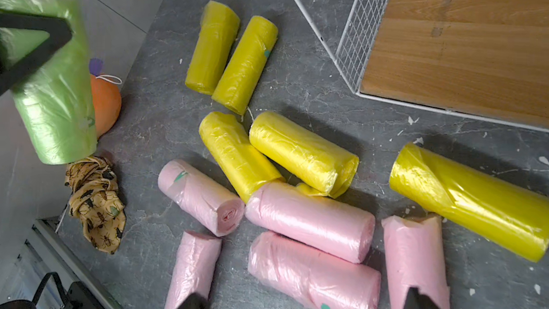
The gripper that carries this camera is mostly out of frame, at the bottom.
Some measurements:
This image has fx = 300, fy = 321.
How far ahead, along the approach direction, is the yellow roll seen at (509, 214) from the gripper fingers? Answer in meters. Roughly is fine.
0.13 meters

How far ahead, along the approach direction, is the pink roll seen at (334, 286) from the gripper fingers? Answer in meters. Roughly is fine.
0.13 meters

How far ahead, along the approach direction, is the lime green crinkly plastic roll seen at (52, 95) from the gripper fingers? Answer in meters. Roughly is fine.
0.18 meters

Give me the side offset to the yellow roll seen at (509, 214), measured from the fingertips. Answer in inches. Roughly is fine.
6 inches to the right

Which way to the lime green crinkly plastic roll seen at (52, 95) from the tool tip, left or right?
left

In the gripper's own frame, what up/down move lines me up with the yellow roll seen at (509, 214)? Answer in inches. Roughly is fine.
3 inches down

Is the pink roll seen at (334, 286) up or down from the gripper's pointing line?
down

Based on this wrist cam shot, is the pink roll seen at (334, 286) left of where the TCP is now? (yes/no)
no

